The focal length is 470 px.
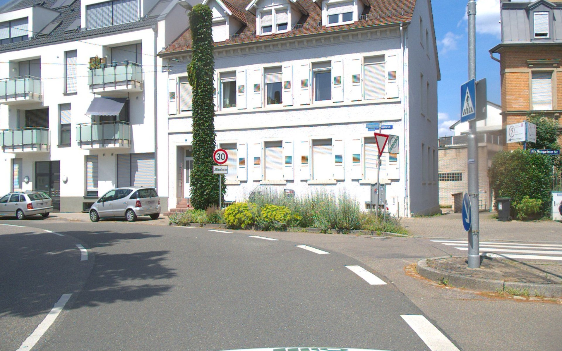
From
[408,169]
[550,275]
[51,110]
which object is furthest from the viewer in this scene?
[51,110]

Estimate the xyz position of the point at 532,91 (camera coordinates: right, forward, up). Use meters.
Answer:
(12.27, 23.45, 3.83)

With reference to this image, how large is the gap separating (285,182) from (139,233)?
947 cm

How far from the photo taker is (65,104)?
29109mm

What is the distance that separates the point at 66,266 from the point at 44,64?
25.2 metres

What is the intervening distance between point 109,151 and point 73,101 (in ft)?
13.5

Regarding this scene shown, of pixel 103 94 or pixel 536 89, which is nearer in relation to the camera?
pixel 536 89

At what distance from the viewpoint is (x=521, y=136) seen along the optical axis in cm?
2024

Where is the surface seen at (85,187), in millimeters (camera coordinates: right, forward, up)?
(-12041, 28410, -822)

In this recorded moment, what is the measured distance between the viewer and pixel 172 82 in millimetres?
26028

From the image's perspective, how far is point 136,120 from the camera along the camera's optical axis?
27.0 m

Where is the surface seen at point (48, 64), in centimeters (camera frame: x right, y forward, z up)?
(-1488, 2959, 646)

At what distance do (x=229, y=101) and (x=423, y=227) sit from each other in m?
13.0

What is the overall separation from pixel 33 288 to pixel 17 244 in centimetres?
701

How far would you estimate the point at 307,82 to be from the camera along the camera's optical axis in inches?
910

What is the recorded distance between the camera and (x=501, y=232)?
14963 mm

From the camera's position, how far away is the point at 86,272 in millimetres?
8033

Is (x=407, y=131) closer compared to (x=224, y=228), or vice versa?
(x=224, y=228)

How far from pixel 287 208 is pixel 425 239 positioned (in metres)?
5.05

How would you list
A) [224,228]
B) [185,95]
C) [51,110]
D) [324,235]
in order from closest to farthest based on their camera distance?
1. [324,235]
2. [224,228]
3. [185,95]
4. [51,110]

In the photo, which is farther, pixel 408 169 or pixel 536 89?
pixel 536 89

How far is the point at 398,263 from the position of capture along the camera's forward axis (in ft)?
27.5

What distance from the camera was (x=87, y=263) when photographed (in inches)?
350
